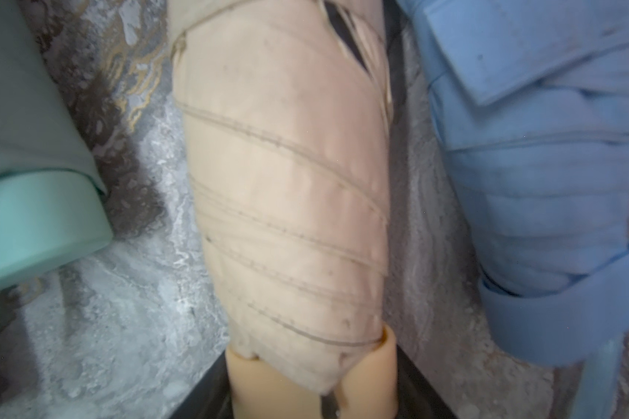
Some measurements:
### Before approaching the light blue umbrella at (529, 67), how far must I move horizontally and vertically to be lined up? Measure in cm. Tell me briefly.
5 centimetres to the right and 9 centimetres up, roughly.

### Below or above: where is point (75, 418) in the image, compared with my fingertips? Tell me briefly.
Point (75, 418) appears below the fingertips in the image.

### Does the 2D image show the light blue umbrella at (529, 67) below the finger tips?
No.

